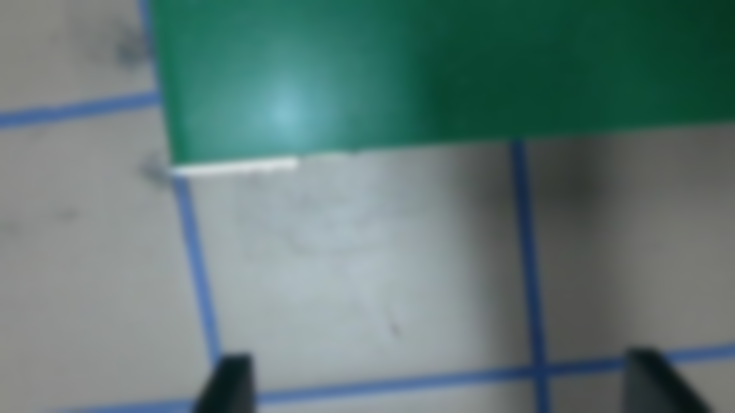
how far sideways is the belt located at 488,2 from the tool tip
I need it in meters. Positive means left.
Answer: -0.045
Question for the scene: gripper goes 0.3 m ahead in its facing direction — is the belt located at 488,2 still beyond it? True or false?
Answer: False.
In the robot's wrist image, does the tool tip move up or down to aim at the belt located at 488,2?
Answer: up
